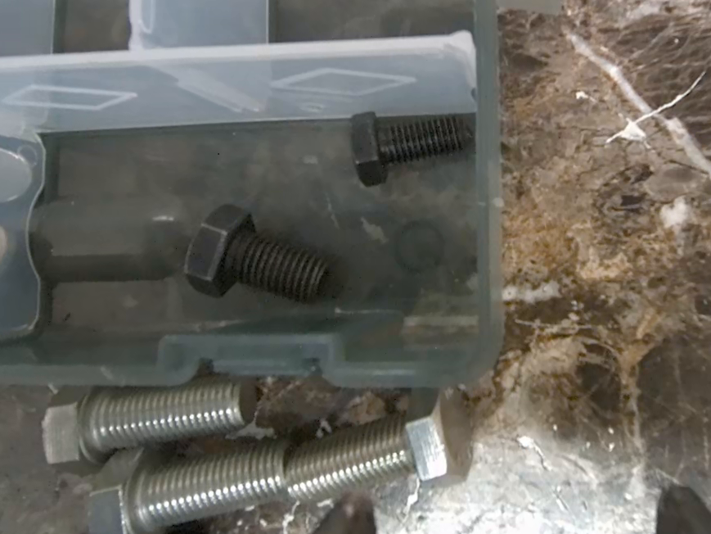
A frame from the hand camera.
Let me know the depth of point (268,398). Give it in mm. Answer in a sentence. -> Point (268,398) is at a depth of 188 millimetres.
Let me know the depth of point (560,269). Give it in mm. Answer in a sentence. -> Point (560,269) is at a depth of 156 millimetres.
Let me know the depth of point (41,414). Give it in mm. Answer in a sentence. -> Point (41,414) is at a depth of 215 millimetres.
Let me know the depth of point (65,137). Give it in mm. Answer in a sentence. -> Point (65,137) is at a depth of 209 millimetres.
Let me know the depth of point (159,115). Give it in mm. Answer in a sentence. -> Point (159,115) is at a depth of 180 millimetres.
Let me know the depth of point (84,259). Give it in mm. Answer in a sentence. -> Point (84,259) is at a depth of 207 millimetres.
